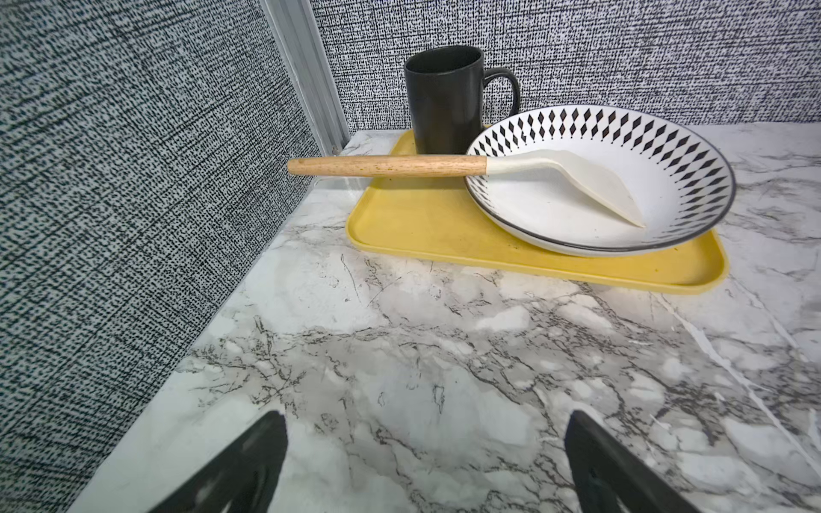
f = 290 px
Measured from the fingertips, the yellow tray located at x=420, y=218 is 20.2cm away.
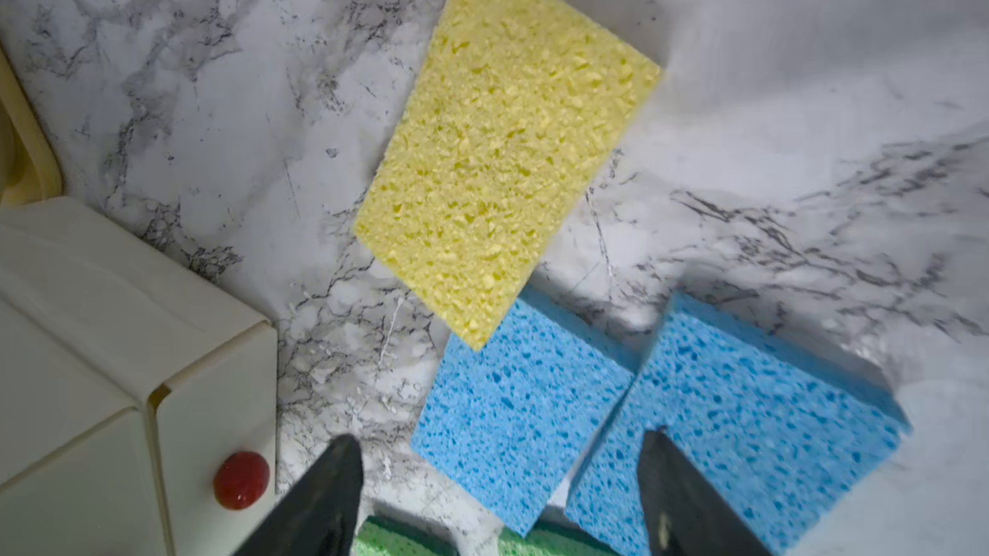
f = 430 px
Measured from the fingertips, the drawer located at x=73, y=518 is 22.9cm away.
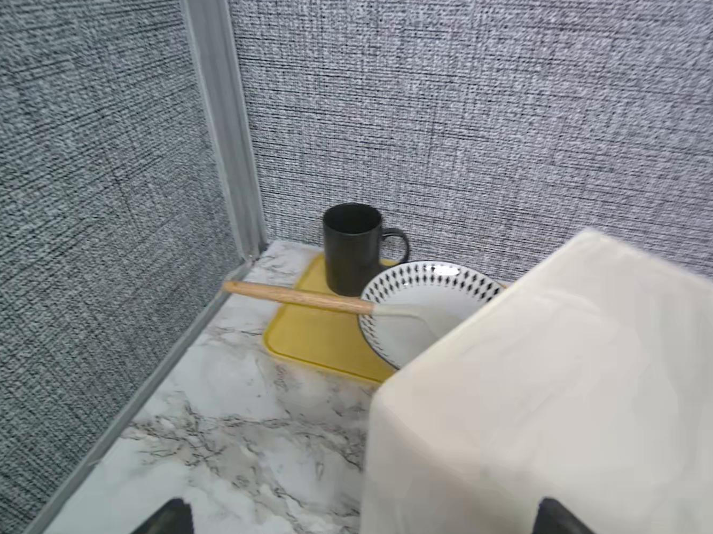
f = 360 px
Measured from the fingertips, the black mug located at x=349, y=256 is 37.9cm away.
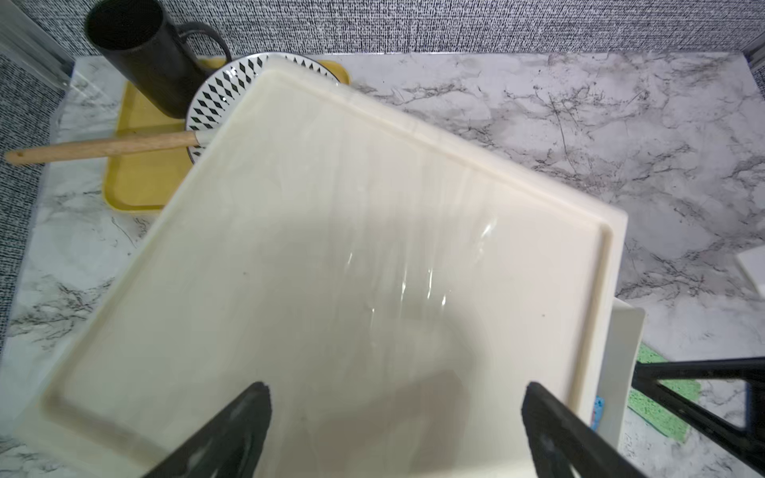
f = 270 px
Measured from the fingertips, the wooden-handled spatula located at x=78, y=150 is 40.6cm away.
